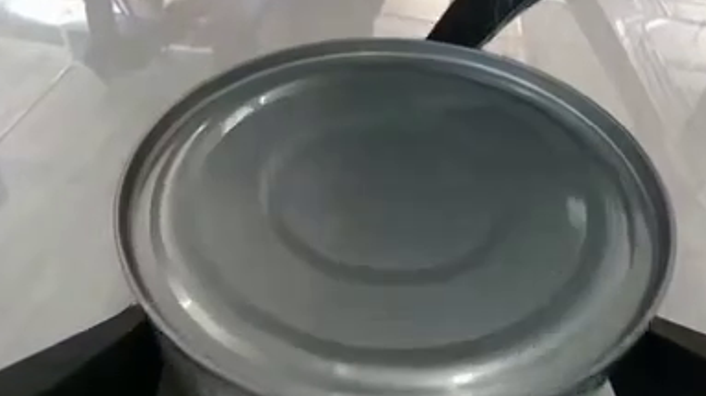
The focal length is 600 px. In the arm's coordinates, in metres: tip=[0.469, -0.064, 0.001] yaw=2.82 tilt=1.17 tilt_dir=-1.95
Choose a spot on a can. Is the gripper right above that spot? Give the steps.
Can: at (395, 242)
Where the gripper would land: (385, 331)
Gap right in the image ≈ -0.004 m
Gap up in the image ≈ -0.003 m
Image right, in the arm's axes = (cos(yaw), sin(yaw)) = (cos(2.82), sin(2.82)) = (-0.949, 0.316)
Image up, in the arm's axes = (-sin(yaw), cos(yaw)) = (-0.316, -0.949)
Move = gap right * image right + gap up * image up = -0.004 * (-0.949, 0.316) + (-0.003) * (-0.316, -0.949) = (0.005, 0.002) m
Goal = tip + move = (0.469, -0.064) + (0.005, 0.002) = (0.474, -0.062) m
Distance to move = sqrt(0.005^2 + 0.002^2) = 0.005 m
Lined up (within 0.02 m)? 0.005 < 0.02, so yes
